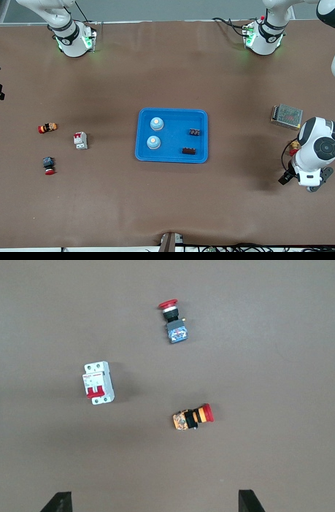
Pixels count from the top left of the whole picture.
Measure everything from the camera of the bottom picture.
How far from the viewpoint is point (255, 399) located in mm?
574

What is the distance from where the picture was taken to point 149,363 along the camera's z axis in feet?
1.864

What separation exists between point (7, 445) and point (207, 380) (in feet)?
1.442

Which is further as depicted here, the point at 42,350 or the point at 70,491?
the point at 70,491

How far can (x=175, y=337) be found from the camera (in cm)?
53.5

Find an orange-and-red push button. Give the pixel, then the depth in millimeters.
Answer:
(193, 418), 554 millimeters

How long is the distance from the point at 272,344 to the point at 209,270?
19.0cm

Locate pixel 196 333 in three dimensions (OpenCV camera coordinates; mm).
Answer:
(58, -103, 559)

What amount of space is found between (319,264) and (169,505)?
574 millimetres

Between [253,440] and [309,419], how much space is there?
0.408 feet

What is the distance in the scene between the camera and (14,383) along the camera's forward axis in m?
0.577

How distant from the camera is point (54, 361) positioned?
57.0 centimetres

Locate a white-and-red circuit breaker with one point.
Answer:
[98, 383]

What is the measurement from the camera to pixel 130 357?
1.861 feet

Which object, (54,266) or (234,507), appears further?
(234,507)

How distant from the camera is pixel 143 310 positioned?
555mm

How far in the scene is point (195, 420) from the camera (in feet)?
1.817

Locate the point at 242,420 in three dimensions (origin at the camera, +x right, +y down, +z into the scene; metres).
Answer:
(0.156, 0.071, 0.580)

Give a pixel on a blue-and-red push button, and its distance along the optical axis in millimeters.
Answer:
(173, 323), 530 millimeters
